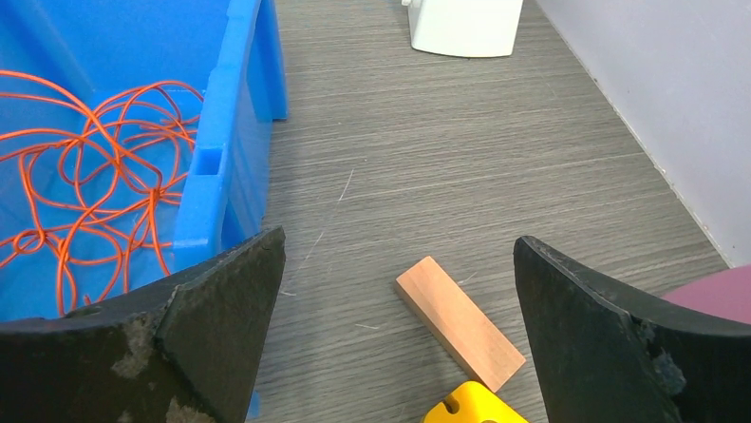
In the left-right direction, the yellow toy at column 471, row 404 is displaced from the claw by three centimetres right.
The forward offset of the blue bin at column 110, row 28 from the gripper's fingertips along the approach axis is sixteen centimetres.
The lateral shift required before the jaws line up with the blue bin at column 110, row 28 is eighteen centimetres left.
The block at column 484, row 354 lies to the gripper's right.
